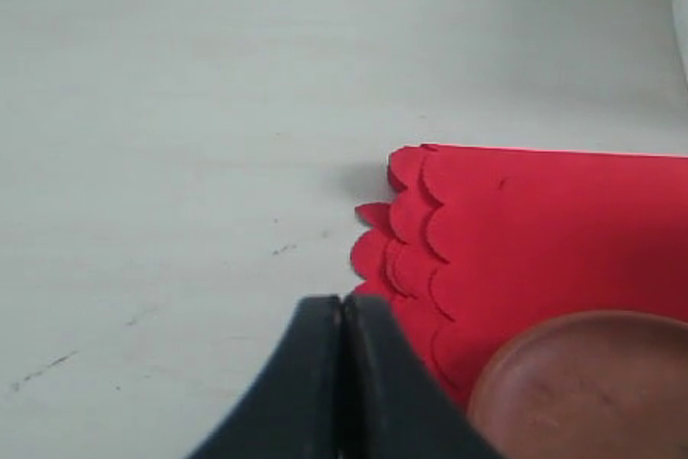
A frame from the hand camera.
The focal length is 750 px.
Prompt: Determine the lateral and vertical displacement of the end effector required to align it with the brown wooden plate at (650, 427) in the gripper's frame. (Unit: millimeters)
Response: 116 to the right, 128 down

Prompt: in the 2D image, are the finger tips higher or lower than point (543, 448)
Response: higher

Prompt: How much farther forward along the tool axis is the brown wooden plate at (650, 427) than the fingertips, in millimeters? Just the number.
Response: 132

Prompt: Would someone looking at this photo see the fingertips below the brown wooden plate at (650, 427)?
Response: no

